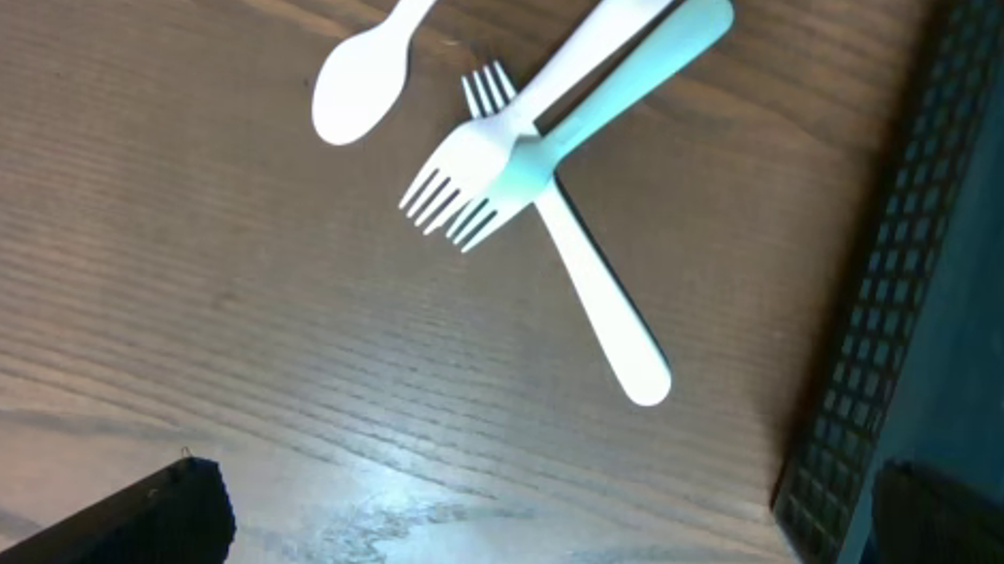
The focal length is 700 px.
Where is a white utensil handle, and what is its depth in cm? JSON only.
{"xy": [635, 357], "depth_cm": 30.5}
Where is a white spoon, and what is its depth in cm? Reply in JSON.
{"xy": [359, 82], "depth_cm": 29.5}
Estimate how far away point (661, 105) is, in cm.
30.6
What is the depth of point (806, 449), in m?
0.29
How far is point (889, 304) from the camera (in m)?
0.26
